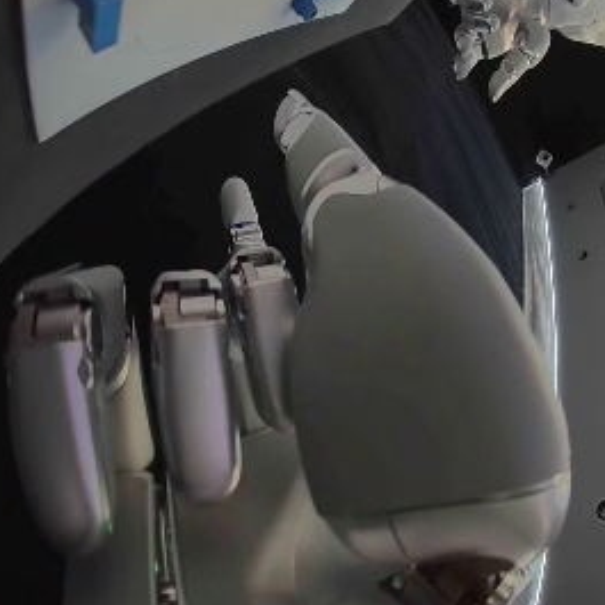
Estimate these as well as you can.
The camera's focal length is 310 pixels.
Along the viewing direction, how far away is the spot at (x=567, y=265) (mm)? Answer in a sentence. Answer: The distance from the camera to the spot at (x=567, y=265) is 1722 mm.
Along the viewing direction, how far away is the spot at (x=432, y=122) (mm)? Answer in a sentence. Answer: The distance from the camera to the spot at (x=432, y=122) is 1296 mm.
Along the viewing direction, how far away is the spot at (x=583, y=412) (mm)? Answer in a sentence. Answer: The distance from the camera to the spot at (x=583, y=412) is 1126 mm.
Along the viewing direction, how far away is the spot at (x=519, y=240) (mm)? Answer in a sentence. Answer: The distance from the camera to the spot at (x=519, y=240) is 2036 mm.
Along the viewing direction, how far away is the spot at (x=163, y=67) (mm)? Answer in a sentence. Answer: The distance from the camera to the spot at (x=163, y=67) is 180 mm.
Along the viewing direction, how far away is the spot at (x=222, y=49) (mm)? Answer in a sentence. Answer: The distance from the camera to the spot at (x=222, y=49) is 234 mm.
